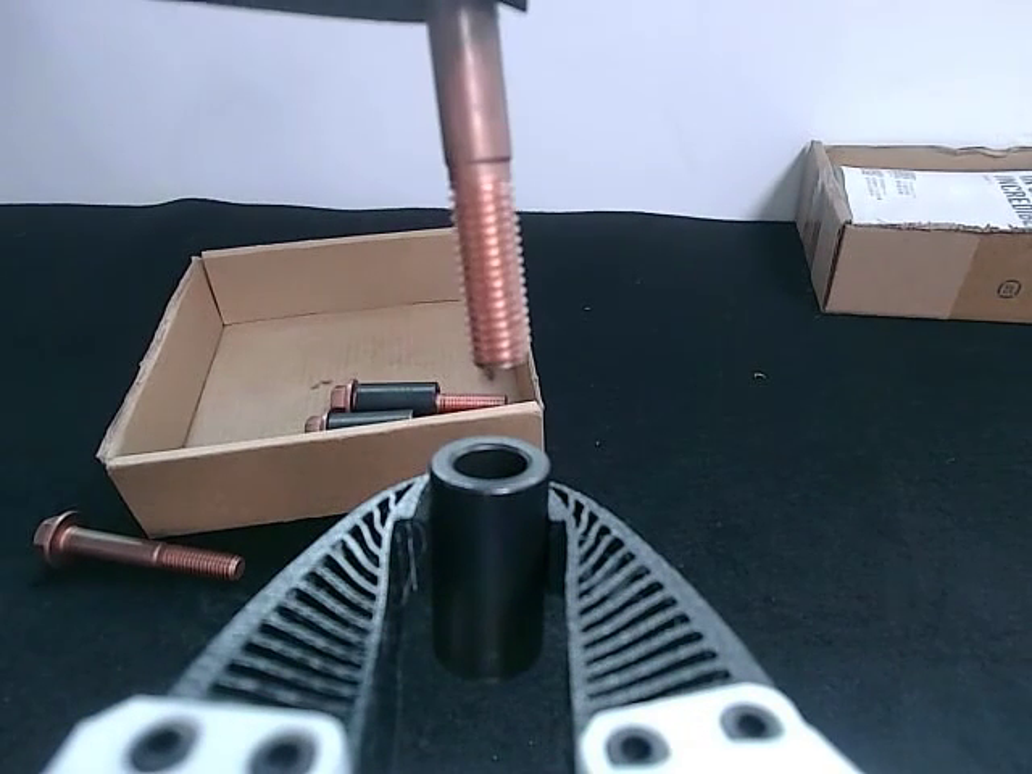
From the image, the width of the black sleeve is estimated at 19 mm.
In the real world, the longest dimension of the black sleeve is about 41 mm.
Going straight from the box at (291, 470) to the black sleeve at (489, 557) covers 166 mm.
